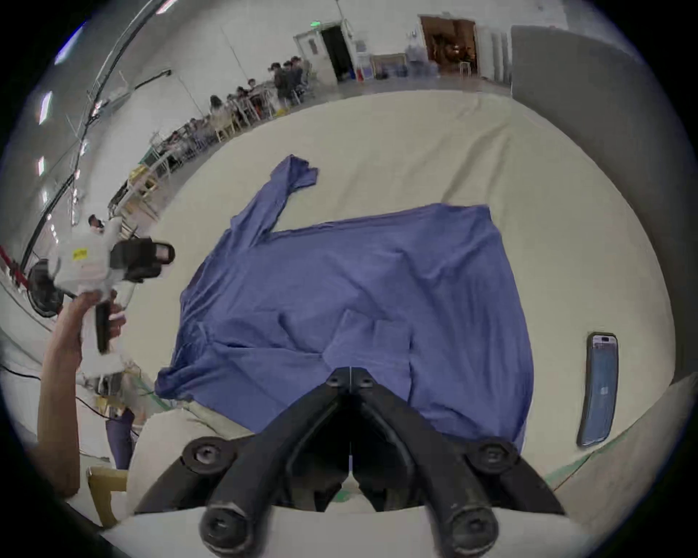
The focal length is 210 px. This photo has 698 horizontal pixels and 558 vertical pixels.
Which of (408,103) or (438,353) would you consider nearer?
(438,353)

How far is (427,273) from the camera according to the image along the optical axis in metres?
0.244

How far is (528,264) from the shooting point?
0.210 meters

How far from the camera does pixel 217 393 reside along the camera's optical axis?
22.8 centimetres

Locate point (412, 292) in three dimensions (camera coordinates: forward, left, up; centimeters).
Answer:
(23.7, -7.5, -1.5)

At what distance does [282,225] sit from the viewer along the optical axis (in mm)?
372

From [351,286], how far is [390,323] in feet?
0.231

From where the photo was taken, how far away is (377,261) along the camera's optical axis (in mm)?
272

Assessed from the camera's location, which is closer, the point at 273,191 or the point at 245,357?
the point at 245,357

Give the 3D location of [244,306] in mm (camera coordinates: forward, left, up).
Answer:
(288, 160, -40)

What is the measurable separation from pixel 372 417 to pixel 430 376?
0.479ft

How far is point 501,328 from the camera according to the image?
183 millimetres

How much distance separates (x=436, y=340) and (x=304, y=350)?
15.1cm

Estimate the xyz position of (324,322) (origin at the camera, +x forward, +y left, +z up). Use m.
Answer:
(0.247, 0.030, -0.053)

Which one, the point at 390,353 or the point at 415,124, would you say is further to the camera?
the point at 415,124

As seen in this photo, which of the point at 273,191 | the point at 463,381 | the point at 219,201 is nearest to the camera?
the point at 463,381

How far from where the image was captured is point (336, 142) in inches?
20.73

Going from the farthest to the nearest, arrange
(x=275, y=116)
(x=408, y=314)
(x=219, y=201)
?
1. (x=275, y=116)
2. (x=219, y=201)
3. (x=408, y=314)

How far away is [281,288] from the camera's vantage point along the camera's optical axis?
28.9 cm

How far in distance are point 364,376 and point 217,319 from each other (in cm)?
29.4

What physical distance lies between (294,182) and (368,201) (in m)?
0.190

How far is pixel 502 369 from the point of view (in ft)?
0.532

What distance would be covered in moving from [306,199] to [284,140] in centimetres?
50.5
